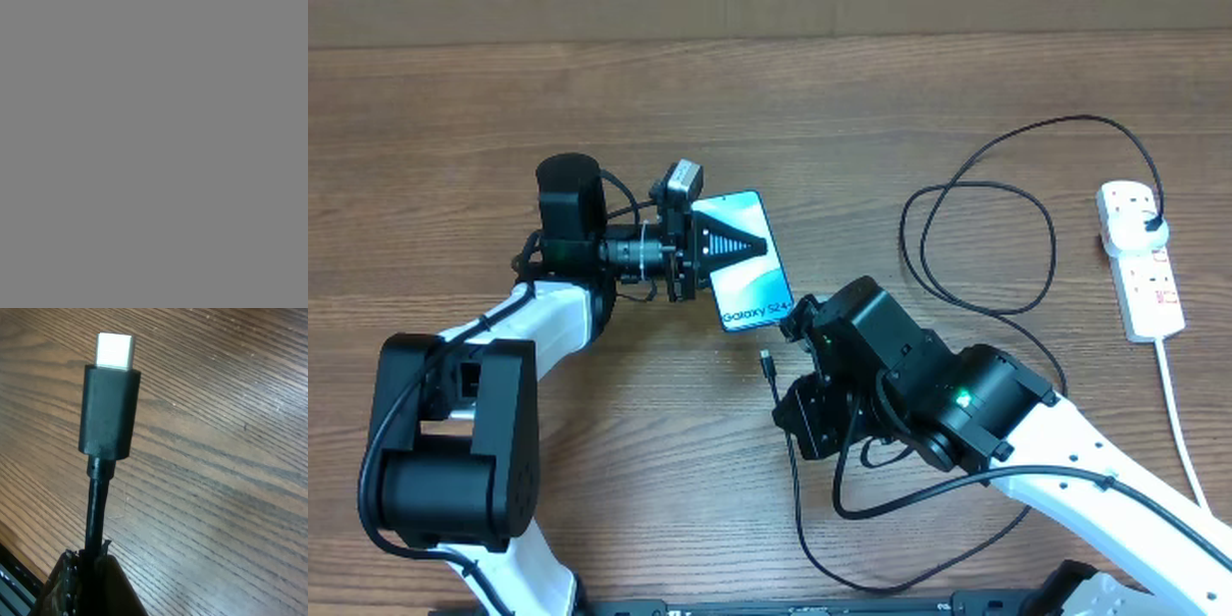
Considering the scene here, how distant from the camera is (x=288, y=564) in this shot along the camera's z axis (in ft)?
0.78

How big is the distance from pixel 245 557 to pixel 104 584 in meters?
0.19

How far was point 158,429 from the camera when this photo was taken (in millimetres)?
258

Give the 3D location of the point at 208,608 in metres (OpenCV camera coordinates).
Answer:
(0.039, 0.108, 0.257)

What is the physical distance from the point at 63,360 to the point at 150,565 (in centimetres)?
18.9

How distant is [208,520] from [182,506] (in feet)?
0.07

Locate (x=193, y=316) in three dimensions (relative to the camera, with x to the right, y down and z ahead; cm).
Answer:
(2.7, -10.5, 24.2)

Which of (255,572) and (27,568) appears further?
(27,568)

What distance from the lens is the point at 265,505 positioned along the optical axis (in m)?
0.24

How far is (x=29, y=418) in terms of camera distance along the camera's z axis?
302mm

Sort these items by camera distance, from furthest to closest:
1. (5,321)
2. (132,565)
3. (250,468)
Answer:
(5,321) > (132,565) > (250,468)

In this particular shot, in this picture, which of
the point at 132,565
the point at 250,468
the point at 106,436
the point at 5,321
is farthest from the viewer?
the point at 5,321

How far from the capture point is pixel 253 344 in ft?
0.76

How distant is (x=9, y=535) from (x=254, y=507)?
23.3cm

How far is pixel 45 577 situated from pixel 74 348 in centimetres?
21.6

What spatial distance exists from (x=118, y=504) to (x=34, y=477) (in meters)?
0.09

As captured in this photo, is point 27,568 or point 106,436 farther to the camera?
point 27,568

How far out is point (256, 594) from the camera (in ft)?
0.80

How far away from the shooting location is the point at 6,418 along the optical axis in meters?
0.31

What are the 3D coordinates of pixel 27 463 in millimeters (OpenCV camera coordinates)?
(-122, 2, 307)

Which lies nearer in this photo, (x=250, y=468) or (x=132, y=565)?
(x=250, y=468)

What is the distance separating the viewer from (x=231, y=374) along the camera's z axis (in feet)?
0.78

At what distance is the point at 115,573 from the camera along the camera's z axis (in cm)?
7.9
